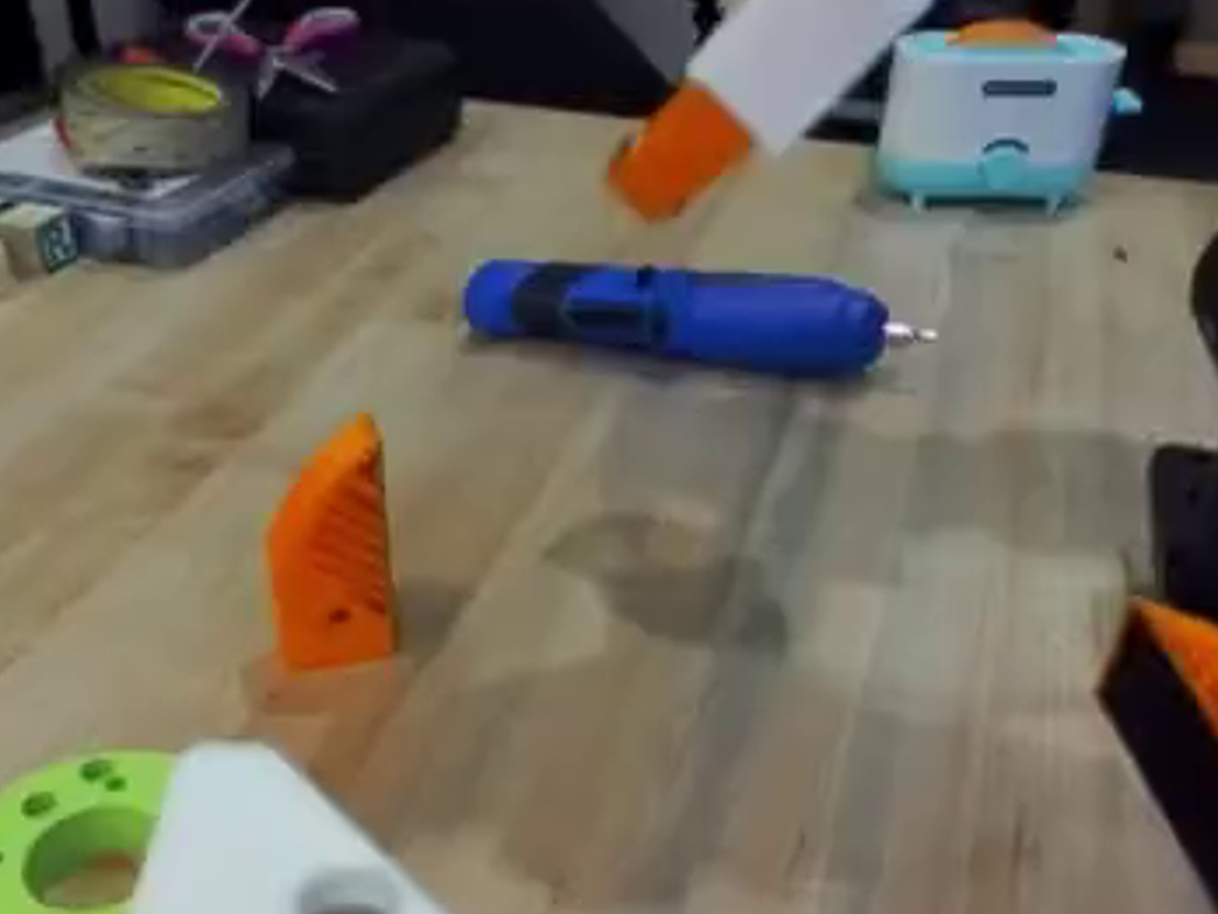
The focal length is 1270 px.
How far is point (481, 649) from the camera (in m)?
0.454
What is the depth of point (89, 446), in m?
0.564
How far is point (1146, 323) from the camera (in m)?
0.669
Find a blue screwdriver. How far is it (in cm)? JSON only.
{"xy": [785, 323], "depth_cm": 59.4}
